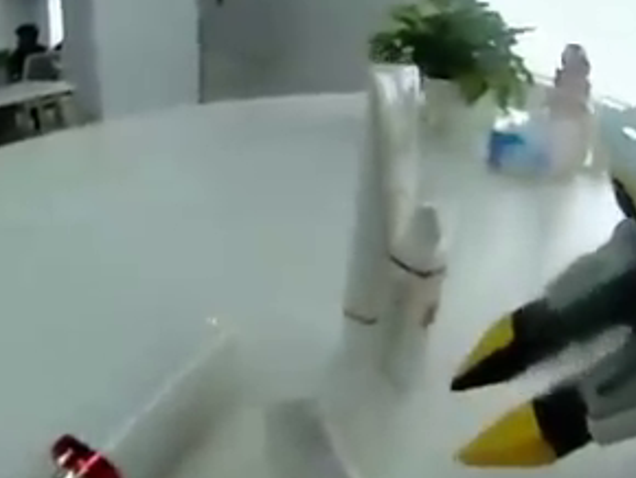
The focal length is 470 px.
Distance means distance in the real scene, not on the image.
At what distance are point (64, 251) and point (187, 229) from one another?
13.3cm

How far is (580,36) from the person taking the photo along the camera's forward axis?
180.8 centimetres

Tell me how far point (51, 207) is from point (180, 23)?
7.916 ft

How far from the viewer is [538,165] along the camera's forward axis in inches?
31.38

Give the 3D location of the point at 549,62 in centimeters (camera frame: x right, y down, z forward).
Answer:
(115.6, -87.8, 196.0)

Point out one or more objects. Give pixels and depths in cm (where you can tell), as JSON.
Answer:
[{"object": "red cap", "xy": [93, 474], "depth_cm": 16.7}, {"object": "small bottle", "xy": [573, 90], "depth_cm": 77.2}, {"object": "potted plant", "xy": [457, 40], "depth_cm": 92.1}, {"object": "shorter white bottle", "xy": [417, 294], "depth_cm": 26.0}, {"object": "clear bottle", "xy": [308, 465]}, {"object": "tall white tube", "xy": [387, 189], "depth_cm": 25.1}]

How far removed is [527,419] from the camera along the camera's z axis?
0.562 feet

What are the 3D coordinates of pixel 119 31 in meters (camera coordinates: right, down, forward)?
(-1.063, -1.222, 2.288)

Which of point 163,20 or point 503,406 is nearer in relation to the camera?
point 503,406

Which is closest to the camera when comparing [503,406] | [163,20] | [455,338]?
[503,406]

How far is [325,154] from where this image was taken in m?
0.778

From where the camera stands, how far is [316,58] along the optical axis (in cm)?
276.9

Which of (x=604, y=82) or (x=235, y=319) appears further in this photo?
(x=604, y=82)

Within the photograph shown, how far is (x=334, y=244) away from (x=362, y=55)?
7.827 ft

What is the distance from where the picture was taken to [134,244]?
0.441 meters

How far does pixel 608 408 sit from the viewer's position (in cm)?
14.6

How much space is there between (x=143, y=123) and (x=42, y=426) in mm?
898

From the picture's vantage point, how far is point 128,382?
0.880ft
